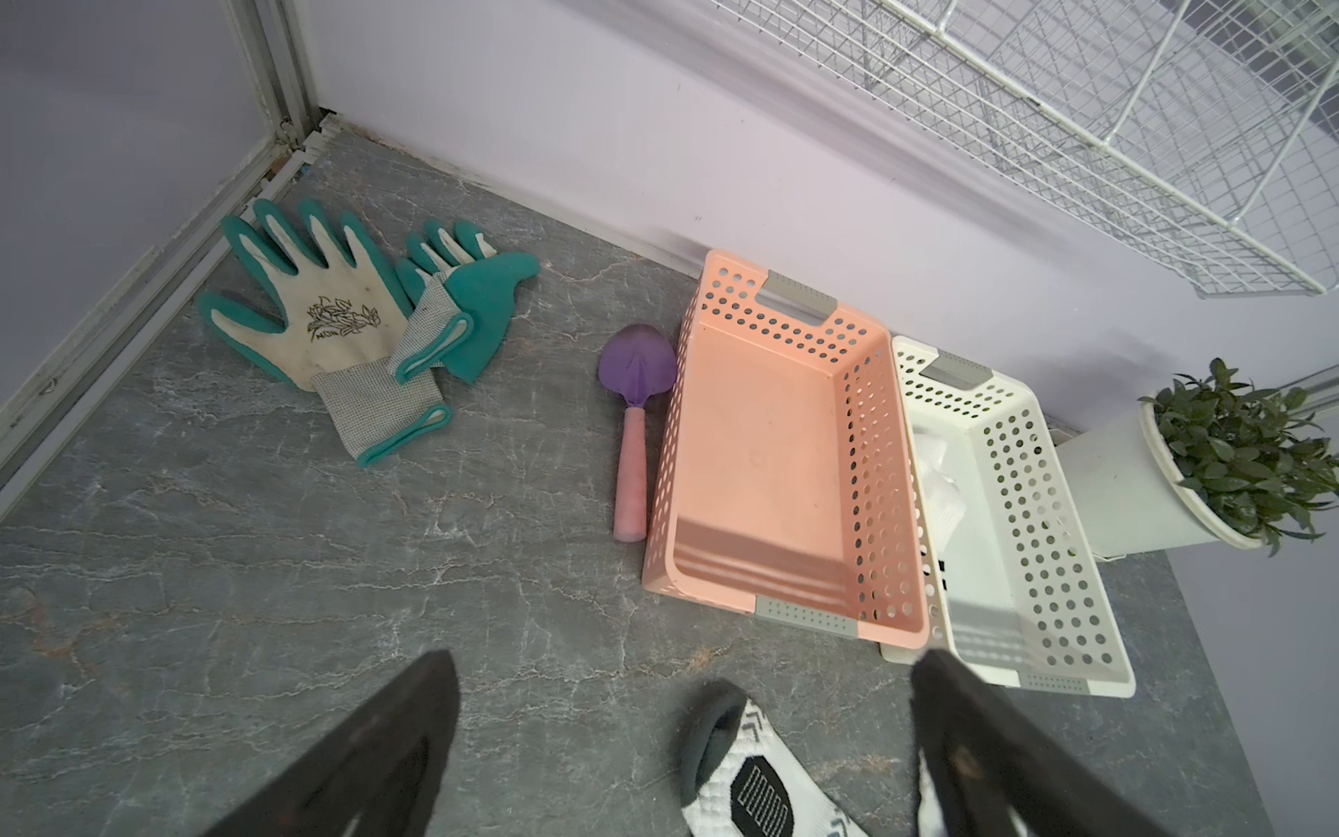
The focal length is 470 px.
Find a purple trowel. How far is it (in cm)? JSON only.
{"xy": [639, 370], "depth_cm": 42.2}
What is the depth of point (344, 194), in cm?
41.7
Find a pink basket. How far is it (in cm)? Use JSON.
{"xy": [783, 518], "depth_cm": 43.7}
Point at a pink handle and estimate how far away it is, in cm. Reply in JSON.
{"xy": [630, 501], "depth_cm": 36.9}
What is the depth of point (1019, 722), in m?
0.074
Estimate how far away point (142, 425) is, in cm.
29.7
